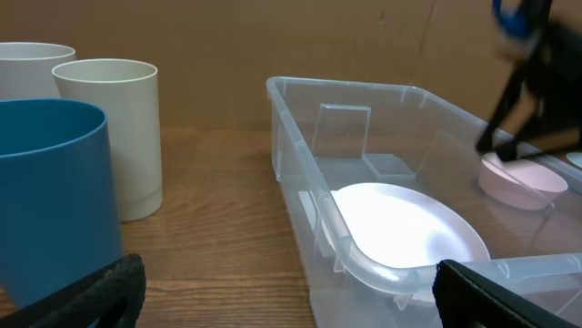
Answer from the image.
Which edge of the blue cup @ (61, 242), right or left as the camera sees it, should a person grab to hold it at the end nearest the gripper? right
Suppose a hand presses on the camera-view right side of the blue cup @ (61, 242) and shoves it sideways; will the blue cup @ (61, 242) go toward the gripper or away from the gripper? away from the gripper
